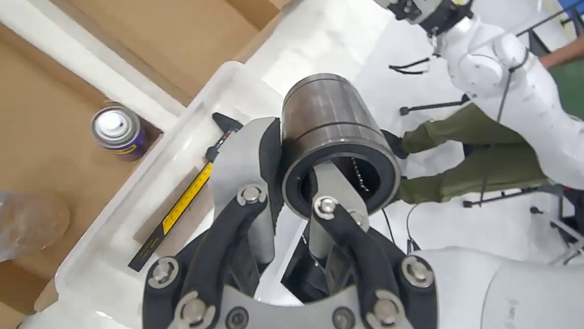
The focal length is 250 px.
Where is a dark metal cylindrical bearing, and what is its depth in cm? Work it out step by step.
Position in the image: (327, 121)
Endpoints: (282, 148), (385, 140)
Apparent size = √((385 - 282)² + (148 - 140)²) = 103 px
Actual size ≈ 4.9 cm
Depth = focal length × actual size / apparent size = 250 × 4.9 / 103 = 11.9 cm
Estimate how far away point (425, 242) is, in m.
1.465
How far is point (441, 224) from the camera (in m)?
1.553
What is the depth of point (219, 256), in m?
0.074
